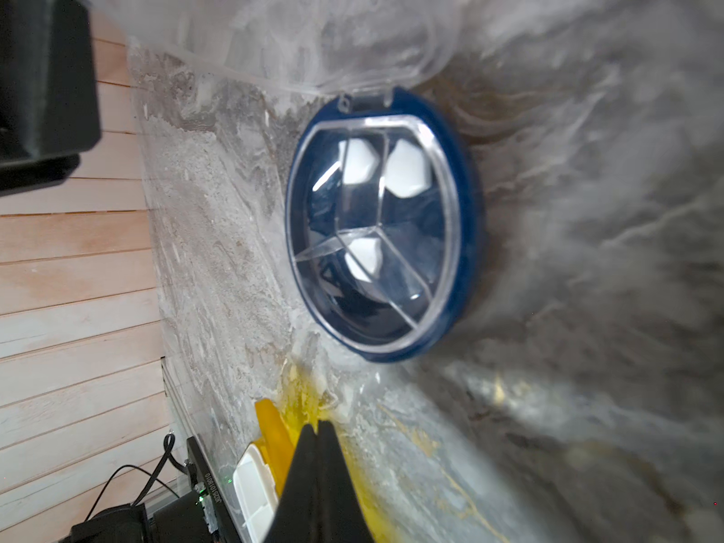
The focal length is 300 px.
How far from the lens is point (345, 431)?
0.14m

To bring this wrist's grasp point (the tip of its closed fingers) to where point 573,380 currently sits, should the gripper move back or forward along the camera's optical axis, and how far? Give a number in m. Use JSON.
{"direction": "back", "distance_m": 0.022}

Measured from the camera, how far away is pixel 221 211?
208mm

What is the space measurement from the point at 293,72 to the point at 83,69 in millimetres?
78

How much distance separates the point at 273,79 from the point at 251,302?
0.394 ft

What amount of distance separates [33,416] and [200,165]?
0.54 metres

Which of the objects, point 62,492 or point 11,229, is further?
point 62,492

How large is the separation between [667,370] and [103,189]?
60.4 cm

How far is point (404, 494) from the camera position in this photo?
117 mm

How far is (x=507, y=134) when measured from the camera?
0.241 ft

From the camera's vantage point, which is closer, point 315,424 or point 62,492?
point 315,424

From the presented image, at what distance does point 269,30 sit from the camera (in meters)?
0.13

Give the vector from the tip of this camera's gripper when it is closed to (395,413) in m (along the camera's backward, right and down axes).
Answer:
(-0.018, 0.024, -0.001)

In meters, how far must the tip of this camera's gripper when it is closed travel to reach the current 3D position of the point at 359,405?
0.04

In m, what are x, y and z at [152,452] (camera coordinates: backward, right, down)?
(-0.575, -0.433, 0.348)

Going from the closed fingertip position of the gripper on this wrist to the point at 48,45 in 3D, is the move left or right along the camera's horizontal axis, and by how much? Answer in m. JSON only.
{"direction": "left", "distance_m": 0.052}

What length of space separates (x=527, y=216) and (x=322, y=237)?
5.9 cm

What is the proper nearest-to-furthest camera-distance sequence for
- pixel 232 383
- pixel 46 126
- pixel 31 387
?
1. pixel 46 126
2. pixel 232 383
3. pixel 31 387

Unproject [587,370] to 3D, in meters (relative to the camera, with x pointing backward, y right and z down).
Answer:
(-0.071, 0.046, 0.019)

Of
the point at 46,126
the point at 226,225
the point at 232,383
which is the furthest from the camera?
the point at 232,383

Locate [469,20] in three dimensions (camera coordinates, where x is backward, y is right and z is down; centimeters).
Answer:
(-7.5, 2.5, -5.5)

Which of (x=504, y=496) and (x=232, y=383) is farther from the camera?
(x=232, y=383)

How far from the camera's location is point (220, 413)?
0.29 m

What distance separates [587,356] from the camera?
0.07 metres

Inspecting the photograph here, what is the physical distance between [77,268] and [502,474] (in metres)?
0.60

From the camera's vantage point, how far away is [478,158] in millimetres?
79

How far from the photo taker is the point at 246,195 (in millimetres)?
173
